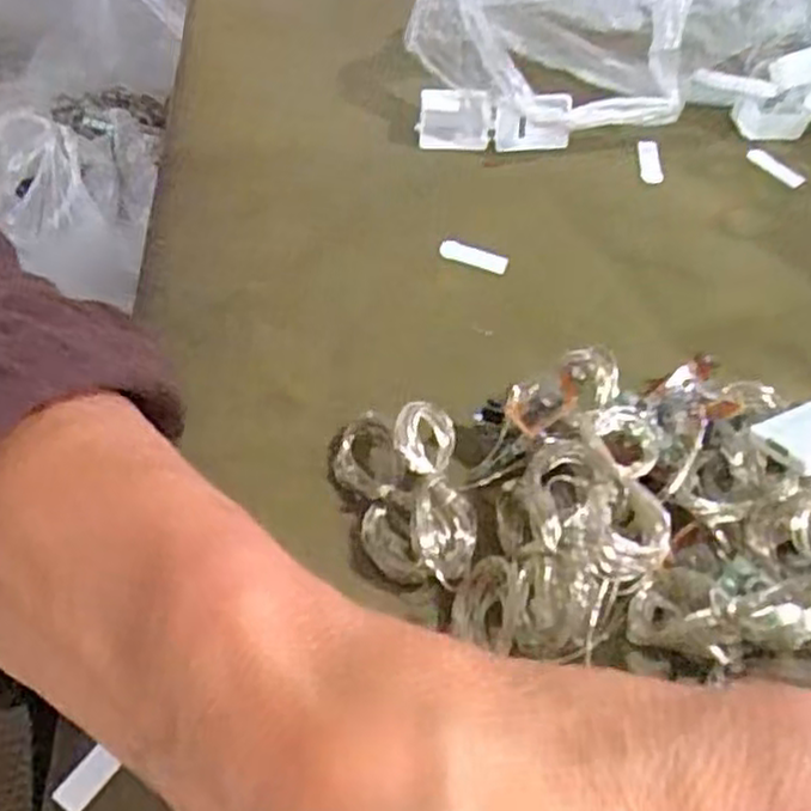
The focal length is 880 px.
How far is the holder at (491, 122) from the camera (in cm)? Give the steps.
Endpoints: (416, 126), (569, 131)
Physical size ≈ 5.5 cm
Apparent size = √((569 - 416)² + (131 - 126)²) = 153 px
Distance = focal length · physical size / apparent size = 880 · 5.5 / 153 = 31.6 cm
